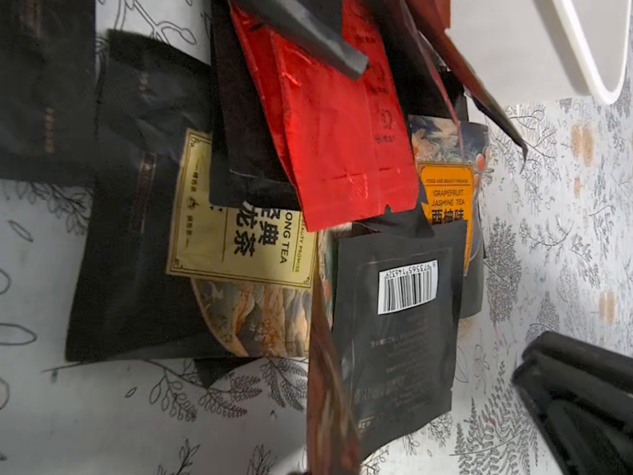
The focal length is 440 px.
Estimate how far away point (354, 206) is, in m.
0.120
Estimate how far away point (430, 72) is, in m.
0.140
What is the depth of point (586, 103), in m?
0.427
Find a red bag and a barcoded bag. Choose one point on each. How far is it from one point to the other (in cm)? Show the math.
Red bag: pixel (333, 118), depth ≈ 11.9 cm
Barcoded bag: pixel (399, 276), depth ≈ 17.5 cm
Gap in the image plane ≈ 5.3 cm
Depth gap = 17.5 − 11.9 = 5.6 cm
Straight-line distance = √(gap in the image plane² + depth gap²) = √(5.3² + 5.6²) = 7.7 cm
